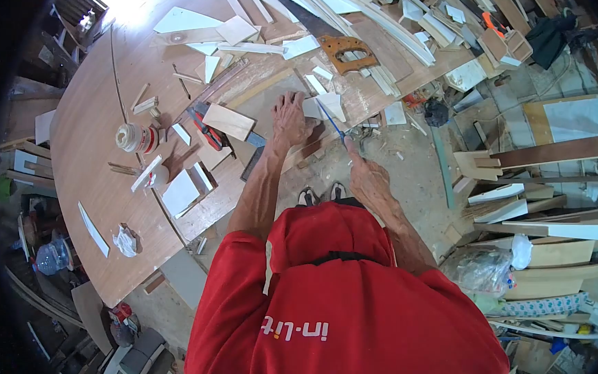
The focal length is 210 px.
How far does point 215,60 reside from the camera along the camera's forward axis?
1.640ft

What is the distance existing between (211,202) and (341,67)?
0.501 metres

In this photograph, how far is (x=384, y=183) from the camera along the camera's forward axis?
1.254ft

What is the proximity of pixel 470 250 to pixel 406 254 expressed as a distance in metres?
1.452

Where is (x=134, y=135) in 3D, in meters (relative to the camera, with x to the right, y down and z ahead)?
(-0.443, -0.135, 0.424)

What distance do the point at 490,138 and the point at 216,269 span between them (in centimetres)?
183.8

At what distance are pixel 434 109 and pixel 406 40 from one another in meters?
0.953

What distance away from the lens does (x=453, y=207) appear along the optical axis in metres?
1.308

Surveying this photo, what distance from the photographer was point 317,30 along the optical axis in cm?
47.9

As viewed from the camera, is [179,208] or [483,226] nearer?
[179,208]

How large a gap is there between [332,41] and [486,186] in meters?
1.537

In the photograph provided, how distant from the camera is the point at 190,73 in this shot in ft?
1.684

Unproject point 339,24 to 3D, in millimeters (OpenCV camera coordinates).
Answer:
(104, -473, 470)

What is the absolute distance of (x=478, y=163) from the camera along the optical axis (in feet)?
3.437

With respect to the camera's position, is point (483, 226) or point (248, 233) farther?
point (483, 226)

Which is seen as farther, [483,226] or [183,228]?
[483,226]

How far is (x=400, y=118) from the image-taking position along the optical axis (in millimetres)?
1209

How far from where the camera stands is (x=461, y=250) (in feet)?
4.114

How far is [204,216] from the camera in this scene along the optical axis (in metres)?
0.546

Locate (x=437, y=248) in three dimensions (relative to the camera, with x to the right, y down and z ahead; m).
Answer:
(1.074, 0.487, 1.345)

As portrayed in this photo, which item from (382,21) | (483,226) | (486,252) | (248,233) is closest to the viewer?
(248,233)

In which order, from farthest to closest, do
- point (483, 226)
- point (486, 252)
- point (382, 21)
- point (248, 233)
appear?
1. point (483, 226)
2. point (486, 252)
3. point (382, 21)
4. point (248, 233)

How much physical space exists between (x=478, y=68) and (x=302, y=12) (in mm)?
681
